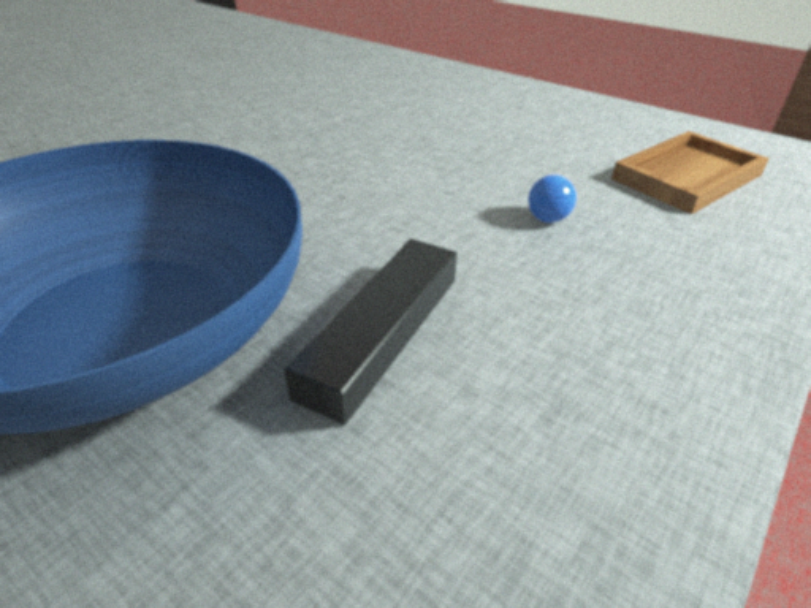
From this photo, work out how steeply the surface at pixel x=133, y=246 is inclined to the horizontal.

29 degrees.

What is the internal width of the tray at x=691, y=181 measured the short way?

2.1 inches.

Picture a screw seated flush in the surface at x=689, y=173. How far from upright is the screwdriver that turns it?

0 degrees.

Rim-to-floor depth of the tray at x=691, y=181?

0.3 inches.

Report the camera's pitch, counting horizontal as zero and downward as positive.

39 degrees.

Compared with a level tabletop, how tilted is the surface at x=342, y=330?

0 degrees.

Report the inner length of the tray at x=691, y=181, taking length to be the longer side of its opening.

3.3 inches.

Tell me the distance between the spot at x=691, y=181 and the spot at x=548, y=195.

5.0 inches.

